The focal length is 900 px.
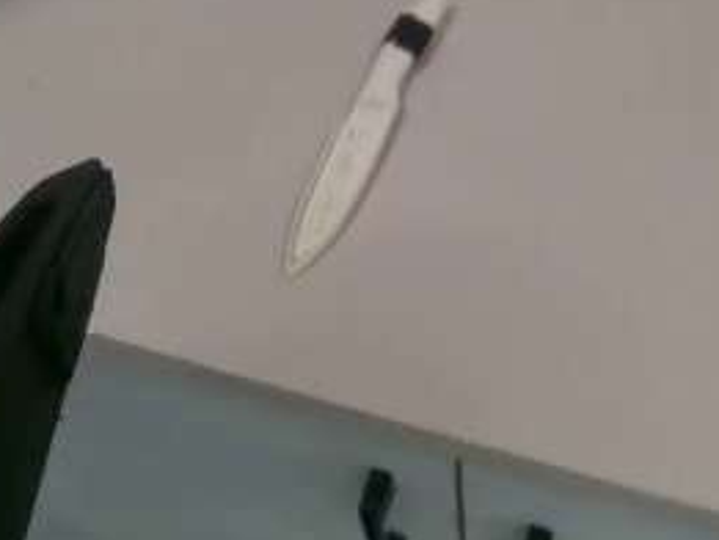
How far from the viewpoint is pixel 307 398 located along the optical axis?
37.7cm

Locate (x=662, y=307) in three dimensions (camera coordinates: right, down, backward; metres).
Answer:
(0.128, 0.015, -0.380)

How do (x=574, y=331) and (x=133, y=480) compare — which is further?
(x=133, y=480)

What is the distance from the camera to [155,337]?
39.8 cm

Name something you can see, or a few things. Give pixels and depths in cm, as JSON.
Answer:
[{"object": "white knife", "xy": [359, 169], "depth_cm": 43.6}]

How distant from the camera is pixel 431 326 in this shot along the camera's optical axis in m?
0.387

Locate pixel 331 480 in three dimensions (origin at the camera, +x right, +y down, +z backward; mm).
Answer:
(-14, 111, -490)

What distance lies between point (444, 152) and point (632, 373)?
142mm

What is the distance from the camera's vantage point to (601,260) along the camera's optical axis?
396 millimetres

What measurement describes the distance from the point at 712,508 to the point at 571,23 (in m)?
0.270

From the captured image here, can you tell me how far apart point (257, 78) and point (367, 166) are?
0.290 ft

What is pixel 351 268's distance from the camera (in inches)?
16.05

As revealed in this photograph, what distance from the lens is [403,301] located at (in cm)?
39.6

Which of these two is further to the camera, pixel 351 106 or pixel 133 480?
pixel 133 480

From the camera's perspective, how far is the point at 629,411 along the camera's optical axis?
356mm

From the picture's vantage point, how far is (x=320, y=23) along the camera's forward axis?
0.500 m

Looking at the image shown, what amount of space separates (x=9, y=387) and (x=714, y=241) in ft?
1.184

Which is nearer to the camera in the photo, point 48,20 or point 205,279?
point 205,279
